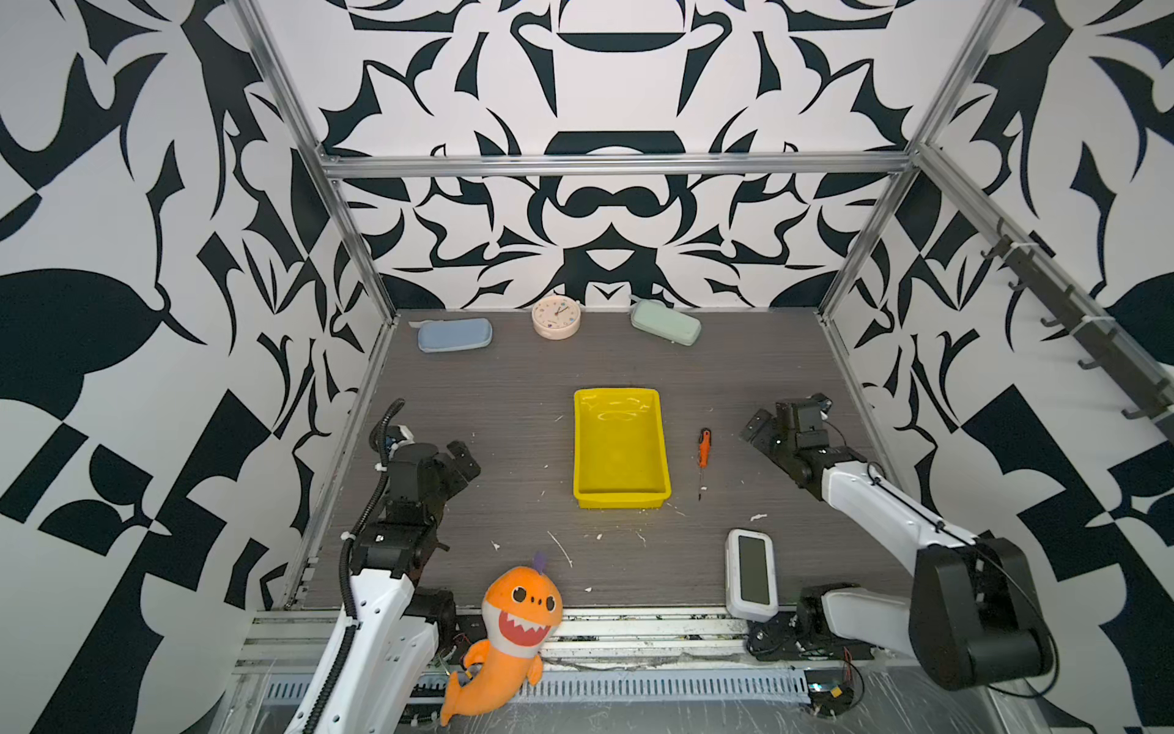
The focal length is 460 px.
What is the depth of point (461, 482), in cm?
72.7
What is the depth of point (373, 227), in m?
1.081
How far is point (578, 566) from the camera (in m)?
0.831
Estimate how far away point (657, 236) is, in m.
1.115
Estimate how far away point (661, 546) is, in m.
0.854
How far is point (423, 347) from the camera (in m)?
1.136
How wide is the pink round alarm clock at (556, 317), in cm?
12.9
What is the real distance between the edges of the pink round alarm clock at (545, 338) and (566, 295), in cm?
13.5
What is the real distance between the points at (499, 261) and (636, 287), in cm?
36.1
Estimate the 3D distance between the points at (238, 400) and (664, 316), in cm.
90.5
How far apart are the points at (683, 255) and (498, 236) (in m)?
0.455
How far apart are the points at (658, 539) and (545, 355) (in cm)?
51.2
